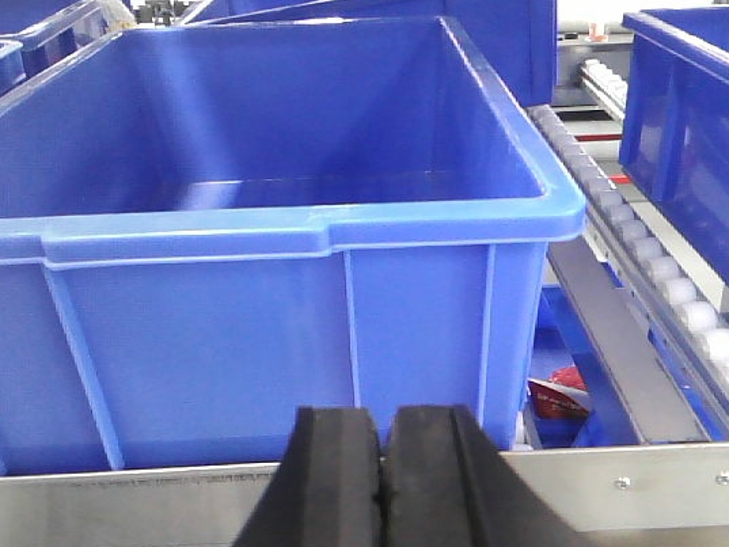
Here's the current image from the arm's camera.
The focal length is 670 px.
Between the surface at x=76, y=466 and the surface at x=18, y=128, the object deeper in the scene is the surface at x=18, y=128.
The distance from the surface at x=264, y=94 to the surface at x=76, y=466 is 46.2 cm.
The nearer to the camera, of the surface at x=264, y=94 and the surface at x=483, y=384, is the surface at x=483, y=384.
From where the picture was taken, the surface at x=463, y=489 is about 9.2 cm away.
